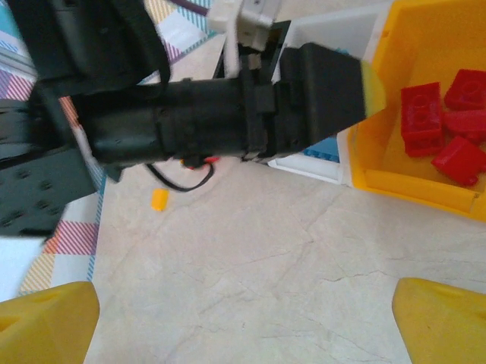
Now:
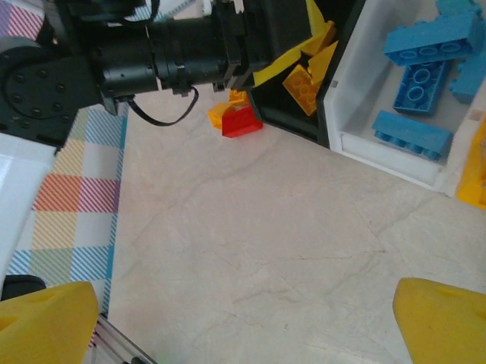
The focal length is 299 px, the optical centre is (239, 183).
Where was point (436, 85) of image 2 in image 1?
hidden
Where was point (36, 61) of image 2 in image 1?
moved
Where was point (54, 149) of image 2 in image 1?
moved
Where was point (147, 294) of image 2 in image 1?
[121, 326]
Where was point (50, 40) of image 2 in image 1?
moved
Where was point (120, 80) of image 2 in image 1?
moved
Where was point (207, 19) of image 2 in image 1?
moved
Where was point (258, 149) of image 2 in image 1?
[216, 176]
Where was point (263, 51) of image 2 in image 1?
moved
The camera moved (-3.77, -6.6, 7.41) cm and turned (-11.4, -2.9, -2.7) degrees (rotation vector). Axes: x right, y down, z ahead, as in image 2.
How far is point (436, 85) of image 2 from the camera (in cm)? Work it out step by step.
Same point in image 1: hidden, so can't triangulate
Depth ≈ 25.9 cm
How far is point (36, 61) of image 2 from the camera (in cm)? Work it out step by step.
Same point in image 1: it moved, so can't triangulate
Depth ≈ 19.6 cm
